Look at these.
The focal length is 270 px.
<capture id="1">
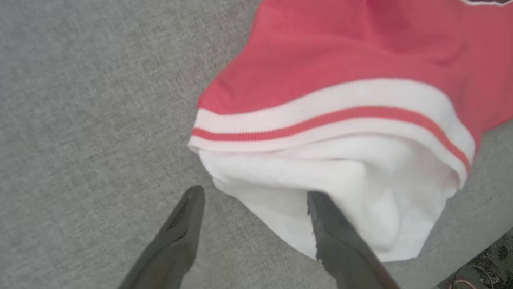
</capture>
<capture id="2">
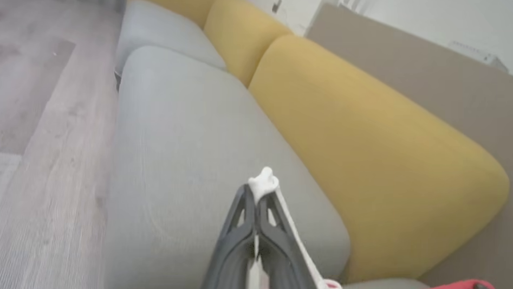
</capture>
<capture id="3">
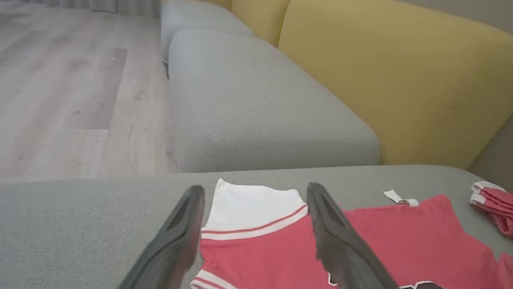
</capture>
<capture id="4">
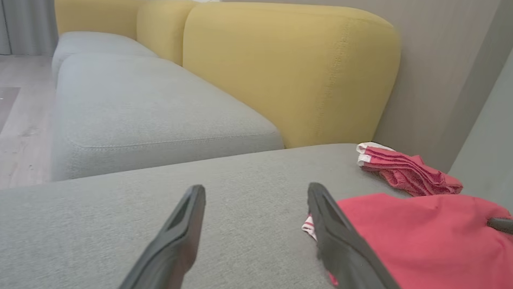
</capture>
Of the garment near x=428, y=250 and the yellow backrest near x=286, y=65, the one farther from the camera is the yellow backrest.
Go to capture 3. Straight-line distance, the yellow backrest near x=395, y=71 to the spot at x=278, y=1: 1.048m.
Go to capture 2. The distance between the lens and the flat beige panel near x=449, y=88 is 0.940m.
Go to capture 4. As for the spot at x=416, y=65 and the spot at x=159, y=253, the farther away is the spot at x=416, y=65.
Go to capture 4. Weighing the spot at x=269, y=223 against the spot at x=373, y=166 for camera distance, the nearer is the spot at x=269, y=223.
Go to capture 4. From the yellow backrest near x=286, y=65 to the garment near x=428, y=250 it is 0.678m.
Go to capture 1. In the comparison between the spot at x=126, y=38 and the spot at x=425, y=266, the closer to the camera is the spot at x=126, y=38.
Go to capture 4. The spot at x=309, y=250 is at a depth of 0.273m.
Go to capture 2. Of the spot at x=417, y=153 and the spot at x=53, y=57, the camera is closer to the spot at x=417, y=153.
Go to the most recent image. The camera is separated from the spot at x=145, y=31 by 2.227m.
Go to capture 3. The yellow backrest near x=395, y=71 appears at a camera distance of 0.834m.
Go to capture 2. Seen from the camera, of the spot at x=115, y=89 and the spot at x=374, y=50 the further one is the spot at x=115, y=89.
